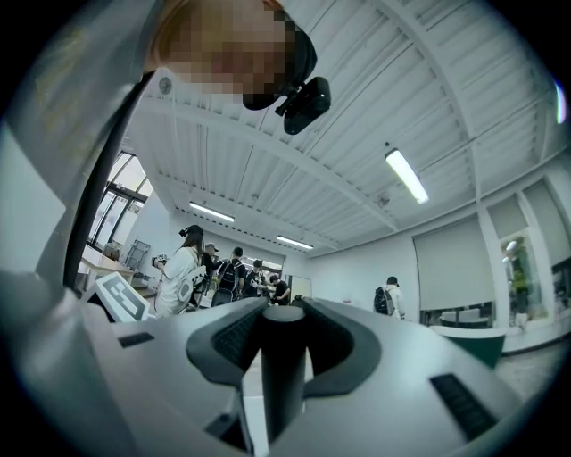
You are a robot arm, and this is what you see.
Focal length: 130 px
[request] How far does the camera sit from the spot at (230, 170) in metres?
[reply] 2.25
[request] Which one is farther, camera-wise: the spot at (277, 227) or the spot at (219, 193)?
[reply] spot at (277, 227)
[request] How far away from the viewer does the spot at (300, 163) sit in metres?
[reply] 1.72
[request] Using depth, how far is the spot at (203, 115) from the spot at (162, 203) in metres?
[reply] 3.57
[request] What depth would a depth sensor at the camera report for the spot at (203, 115) in metres?
[reply] 1.21
[request] Distance of the spot at (310, 127) relative to the spot at (219, 193) in metres?
[reply] 2.43
